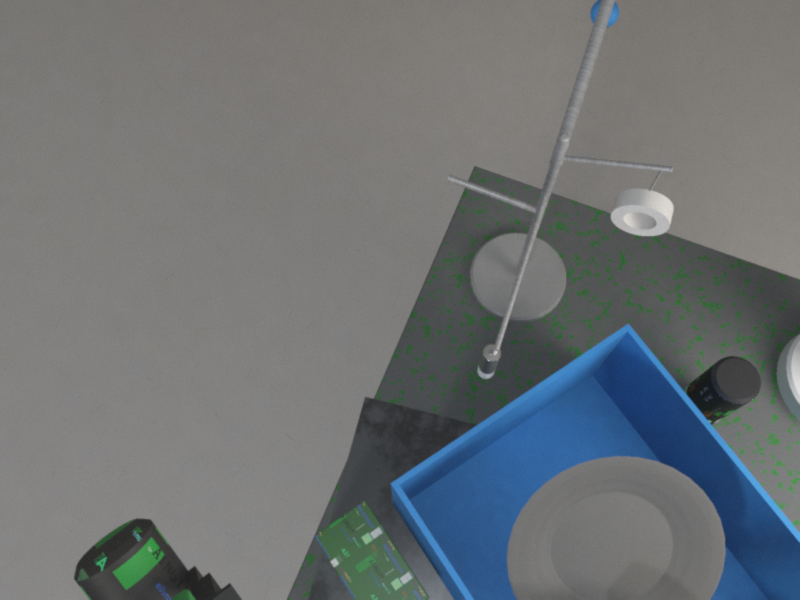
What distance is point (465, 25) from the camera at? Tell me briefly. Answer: Around 2.083 meters.
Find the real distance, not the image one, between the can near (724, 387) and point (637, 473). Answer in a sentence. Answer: I get 0.176 meters.
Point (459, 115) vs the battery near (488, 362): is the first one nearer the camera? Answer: Nope.
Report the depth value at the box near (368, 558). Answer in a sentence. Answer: That's 0.845 meters.
